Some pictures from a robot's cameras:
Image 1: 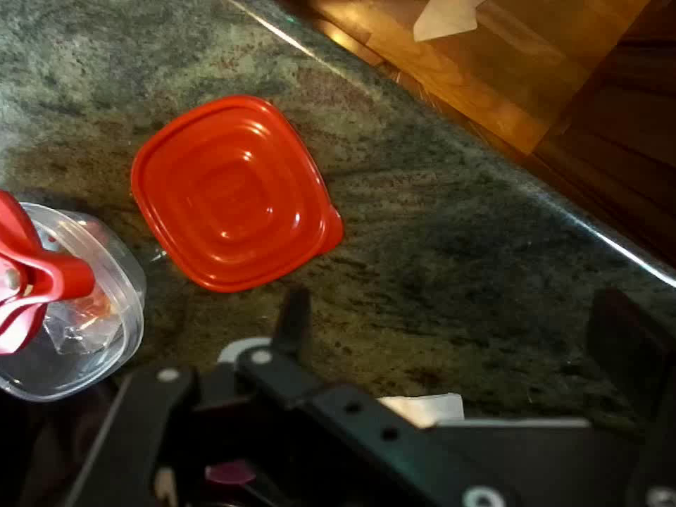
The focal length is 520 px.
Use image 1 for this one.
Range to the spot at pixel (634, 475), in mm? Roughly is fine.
73 millimeters
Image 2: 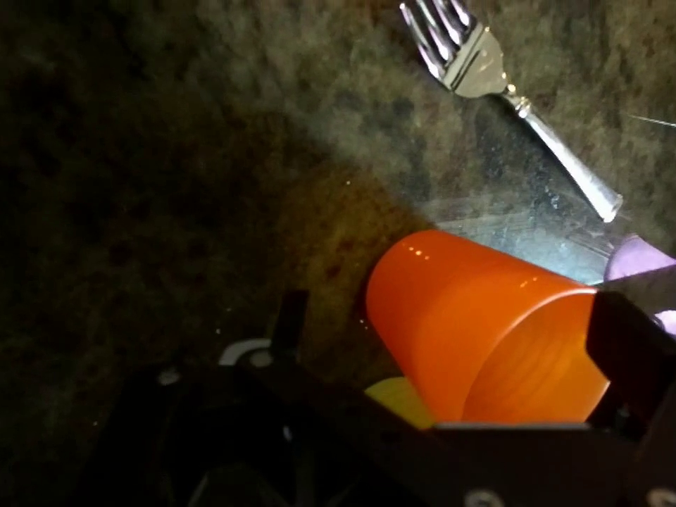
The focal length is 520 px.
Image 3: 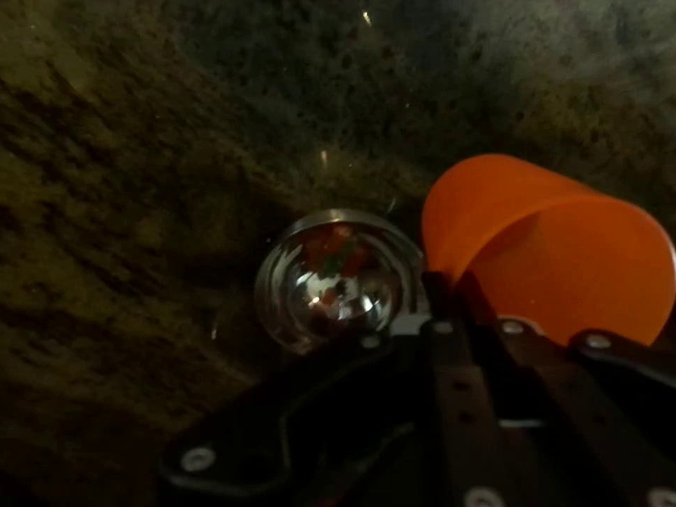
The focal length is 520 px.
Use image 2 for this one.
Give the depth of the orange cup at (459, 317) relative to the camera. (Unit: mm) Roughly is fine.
177 millimeters
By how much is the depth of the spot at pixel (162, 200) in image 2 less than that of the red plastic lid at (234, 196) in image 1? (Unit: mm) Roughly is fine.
269 millimeters
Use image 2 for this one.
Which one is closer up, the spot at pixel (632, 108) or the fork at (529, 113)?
the fork at (529, 113)
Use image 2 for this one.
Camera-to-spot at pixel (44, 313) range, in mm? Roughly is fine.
181 millimeters
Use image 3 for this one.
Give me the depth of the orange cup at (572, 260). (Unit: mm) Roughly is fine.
221 millimeters
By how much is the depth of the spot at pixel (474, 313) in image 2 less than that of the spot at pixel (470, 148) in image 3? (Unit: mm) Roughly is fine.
202 millimeters
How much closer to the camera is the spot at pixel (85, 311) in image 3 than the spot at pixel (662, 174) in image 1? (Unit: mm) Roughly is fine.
252 millimeters
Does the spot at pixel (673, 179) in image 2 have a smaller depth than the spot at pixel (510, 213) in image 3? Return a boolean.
false
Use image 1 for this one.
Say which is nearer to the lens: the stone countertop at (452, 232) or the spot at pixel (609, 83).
the stone countertop at (452, 232)
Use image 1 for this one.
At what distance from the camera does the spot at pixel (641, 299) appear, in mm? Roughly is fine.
446 millimeters
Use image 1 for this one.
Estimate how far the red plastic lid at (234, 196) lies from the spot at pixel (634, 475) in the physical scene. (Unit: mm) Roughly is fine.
410 millimeters
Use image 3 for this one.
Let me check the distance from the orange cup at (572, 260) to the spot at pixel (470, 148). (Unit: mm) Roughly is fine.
174 millimeters
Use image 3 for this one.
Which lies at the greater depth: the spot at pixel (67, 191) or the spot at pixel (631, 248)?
the spot at pixel (67, 191)
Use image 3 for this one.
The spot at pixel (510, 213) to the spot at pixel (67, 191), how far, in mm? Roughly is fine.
321 millimeters
